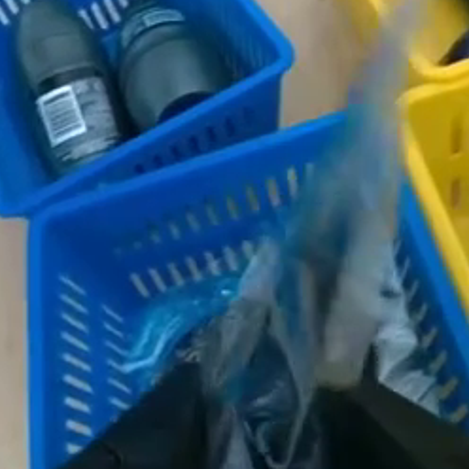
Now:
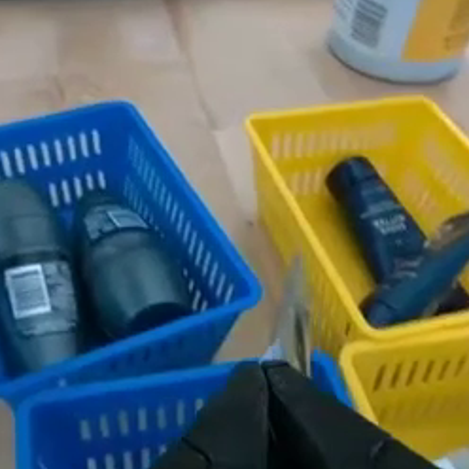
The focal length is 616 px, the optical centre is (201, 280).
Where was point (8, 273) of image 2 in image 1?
[40, 100]
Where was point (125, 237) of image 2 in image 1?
[152, 34]
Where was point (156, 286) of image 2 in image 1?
[185, 78]
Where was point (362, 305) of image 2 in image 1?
[446, 51]
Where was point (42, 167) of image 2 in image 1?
out of view
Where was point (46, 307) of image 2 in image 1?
[81, 128]
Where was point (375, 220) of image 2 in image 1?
out of view
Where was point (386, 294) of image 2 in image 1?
out of view
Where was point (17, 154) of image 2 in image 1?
out of view
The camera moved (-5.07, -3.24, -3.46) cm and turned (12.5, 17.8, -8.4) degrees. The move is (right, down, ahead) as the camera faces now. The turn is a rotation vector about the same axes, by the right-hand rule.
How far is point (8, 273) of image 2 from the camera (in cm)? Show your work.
In image 1: (40, 100)
Lens distortion: small
With the camera's turn undone = (40, 100) rotated by (-12.5, -17.8, 8.4) degrees = (-154, 188)
Parallax in x = -154 - 8 = -162 px
Pixels from centre = -154 - 201 = -355 px
Depth = (focal length · move right - pixels from centre · move ahead) / parallax = (616 · (-5.07) - (-355) · (-3.46)) / (-162) = (-3123.12 - 1228.3) / (-162) = -4351.42 / (-162) = 26.9 cm
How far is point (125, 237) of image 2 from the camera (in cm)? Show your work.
In image 1: (152, 34)
Lens distortion: small
With the camera's turn undone = (152, 34) rotated by (-12.5, -17.8, 8.4) degrees = (-14, 151)
Parallax in x = -14 - 125 = -139 px
Pixels from centre = -14 - 201 = -215 px
Depth = (focal length · move right - pixels from centre · move ahead) / parallax = (616 · (-5.07) - (-215) · (-3.46)) / (-139) = (-3123.12 - 743.9) / (-139) = -3867.02 / (-139) = 27.8 cm
